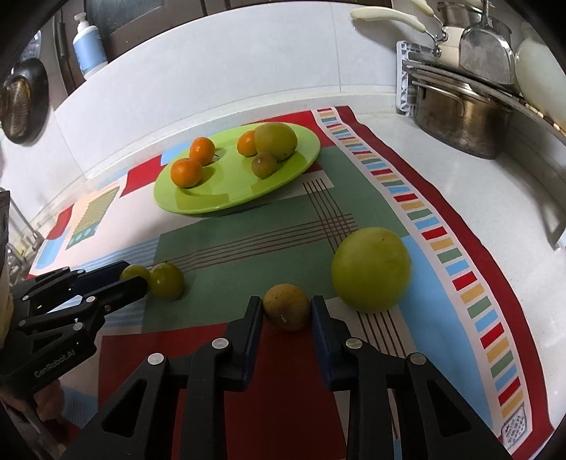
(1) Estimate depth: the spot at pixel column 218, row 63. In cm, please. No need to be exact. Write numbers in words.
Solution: Twenty-six centimetres.
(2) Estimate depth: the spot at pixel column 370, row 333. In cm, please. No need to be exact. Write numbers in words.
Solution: Twelve centimetres.
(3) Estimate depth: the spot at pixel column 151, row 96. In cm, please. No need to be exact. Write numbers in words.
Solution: Twenty-seven centimetres.
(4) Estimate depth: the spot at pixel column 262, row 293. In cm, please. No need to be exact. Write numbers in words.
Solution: Fifteen centimetres.
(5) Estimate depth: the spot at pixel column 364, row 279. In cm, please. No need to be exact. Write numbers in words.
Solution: Ten centimetres.
